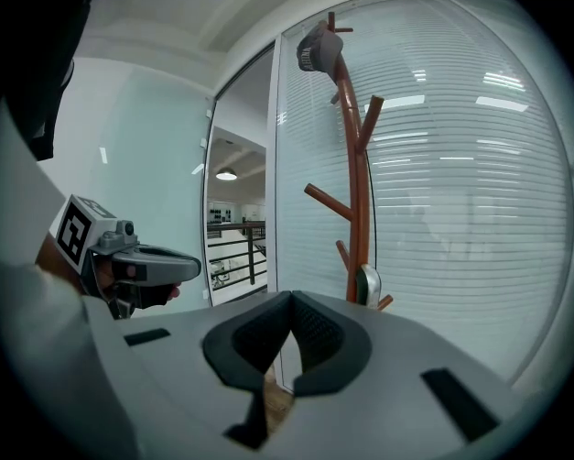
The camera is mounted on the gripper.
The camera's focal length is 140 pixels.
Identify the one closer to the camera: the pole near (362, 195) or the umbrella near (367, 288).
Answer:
The umbrella is closer to the camera.
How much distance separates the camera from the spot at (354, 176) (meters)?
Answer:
Somewhere near 0.204 m.
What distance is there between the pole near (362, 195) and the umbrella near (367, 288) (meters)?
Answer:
Roughly 0.141 m in a straight line.
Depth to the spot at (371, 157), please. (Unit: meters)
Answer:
I'd estimate 0.301 m.
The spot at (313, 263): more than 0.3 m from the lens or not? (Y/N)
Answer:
Y
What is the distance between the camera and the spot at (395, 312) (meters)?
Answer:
Estimated at 0.279 m.
